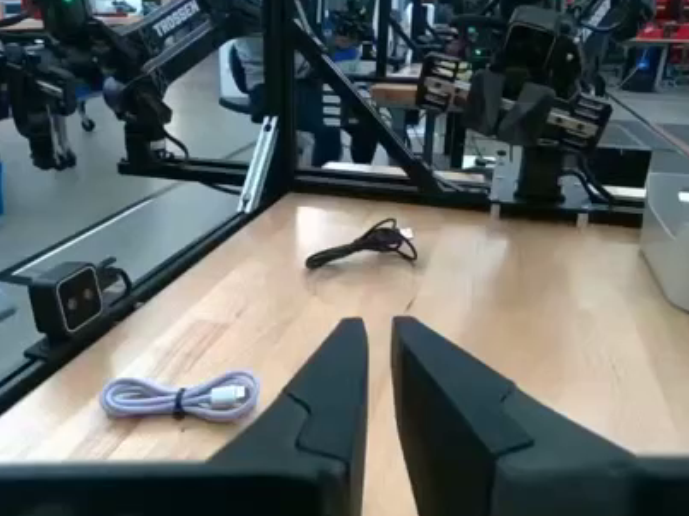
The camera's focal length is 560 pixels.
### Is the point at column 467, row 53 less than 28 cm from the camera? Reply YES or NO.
NO

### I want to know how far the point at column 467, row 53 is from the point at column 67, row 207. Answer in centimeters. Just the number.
308.2

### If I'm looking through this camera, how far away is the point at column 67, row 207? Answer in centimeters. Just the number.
314.3

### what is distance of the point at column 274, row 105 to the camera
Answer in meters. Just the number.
0.779

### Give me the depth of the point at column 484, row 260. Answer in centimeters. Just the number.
59.8

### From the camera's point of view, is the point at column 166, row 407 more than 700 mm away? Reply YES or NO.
NO

